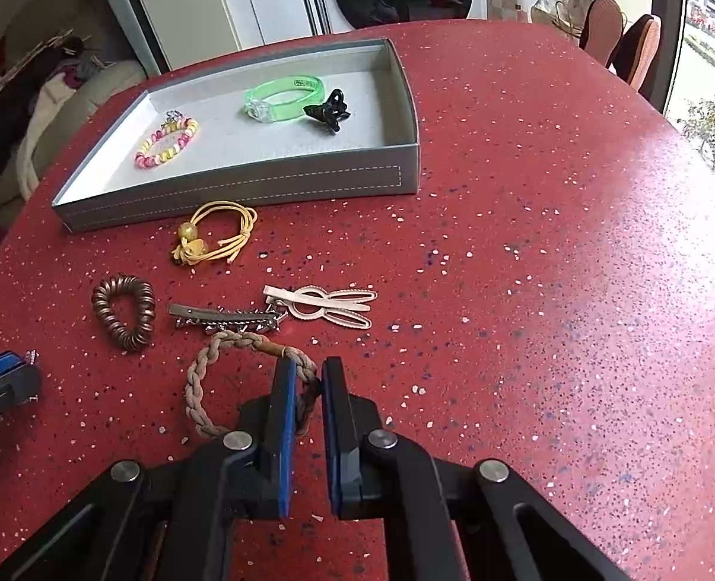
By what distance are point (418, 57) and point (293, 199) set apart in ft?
0.873

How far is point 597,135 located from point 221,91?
38.2 cm

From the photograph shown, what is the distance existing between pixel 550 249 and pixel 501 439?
108 millimetres

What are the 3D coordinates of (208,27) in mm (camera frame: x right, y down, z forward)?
(-418, -795, 818)

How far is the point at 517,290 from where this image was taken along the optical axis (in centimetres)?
17.2

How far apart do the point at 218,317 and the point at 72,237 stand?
7.87 inches

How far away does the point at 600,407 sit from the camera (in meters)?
0.133

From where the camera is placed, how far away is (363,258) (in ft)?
0.637

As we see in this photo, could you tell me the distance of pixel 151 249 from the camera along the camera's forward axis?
0.219 m

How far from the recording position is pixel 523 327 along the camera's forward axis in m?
0.161

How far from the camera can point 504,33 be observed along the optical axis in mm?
391

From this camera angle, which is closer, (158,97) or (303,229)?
(303,229)

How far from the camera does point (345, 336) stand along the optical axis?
0.555 ft

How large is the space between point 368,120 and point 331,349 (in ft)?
0.631

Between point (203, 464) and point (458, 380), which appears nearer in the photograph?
point (203, 464)

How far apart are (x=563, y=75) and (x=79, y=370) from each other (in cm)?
51.3

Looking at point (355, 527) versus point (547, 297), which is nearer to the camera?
point (355, 527)

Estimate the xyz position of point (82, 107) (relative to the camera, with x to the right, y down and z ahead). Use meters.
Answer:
(-0.743, -0.513, 0.702)

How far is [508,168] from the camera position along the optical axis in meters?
0.225

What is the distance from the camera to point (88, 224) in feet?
0.770

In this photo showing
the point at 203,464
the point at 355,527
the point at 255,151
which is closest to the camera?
the point at 203,464

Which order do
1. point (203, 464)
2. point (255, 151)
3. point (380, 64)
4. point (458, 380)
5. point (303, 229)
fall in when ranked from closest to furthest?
1. point (203, 464)
2. point (458, 380)
3. point (303, 229)
4. point (255, 151)
5. point (380, 64)

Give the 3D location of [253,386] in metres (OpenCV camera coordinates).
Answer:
(-0.047, 0.044, 0.159)
